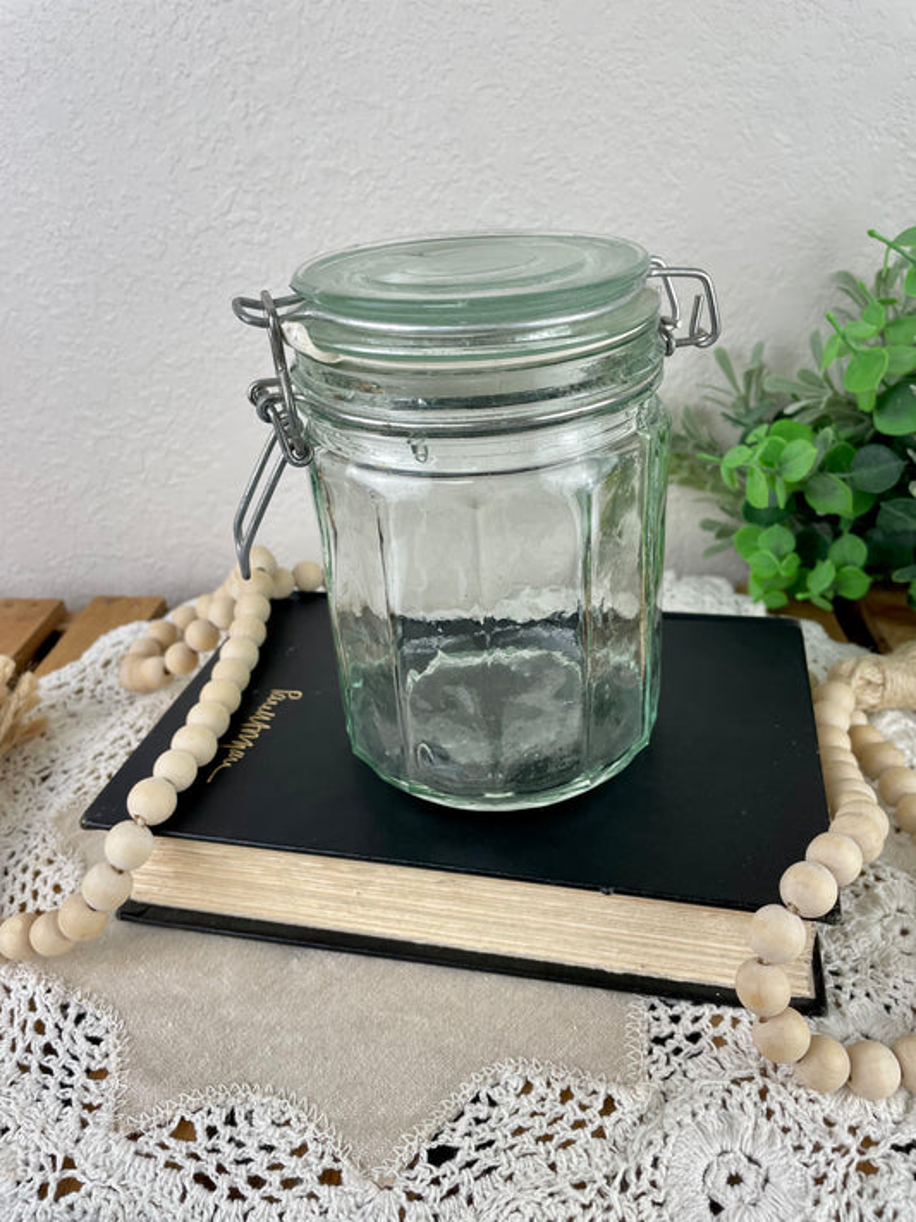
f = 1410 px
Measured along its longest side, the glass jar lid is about 9.1 cm.
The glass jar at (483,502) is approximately 11.8 cm in width.
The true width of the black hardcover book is 11.9 cm.
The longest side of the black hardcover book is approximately 21.2 cm.
